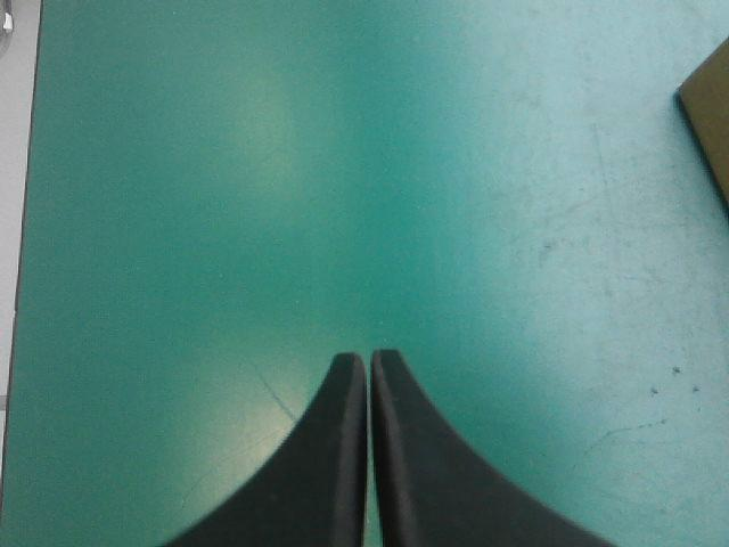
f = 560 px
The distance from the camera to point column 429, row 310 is 0.29 m.
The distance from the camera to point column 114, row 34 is 0.38 m.
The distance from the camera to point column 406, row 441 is 0.08 m.
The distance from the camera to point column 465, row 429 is 0.27 m.
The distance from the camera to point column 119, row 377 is 0.32 m.
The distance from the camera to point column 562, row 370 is 0.26 m.
